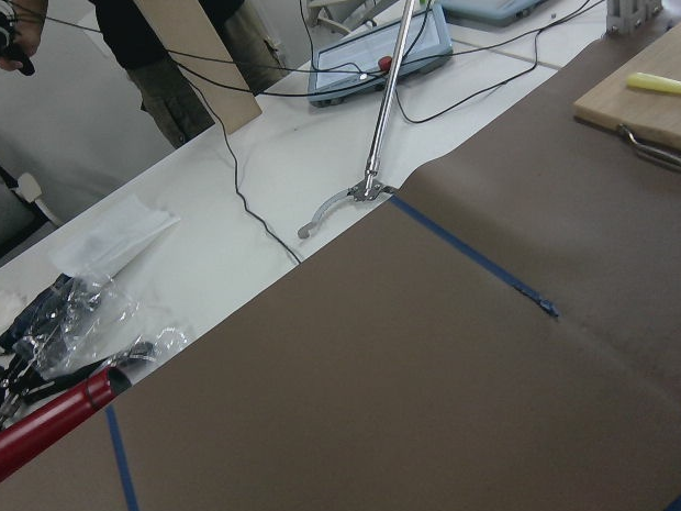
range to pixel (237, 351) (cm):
52.7
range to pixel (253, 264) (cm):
73.7
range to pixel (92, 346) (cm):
72.3
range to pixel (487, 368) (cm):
42.4
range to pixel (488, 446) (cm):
38.8
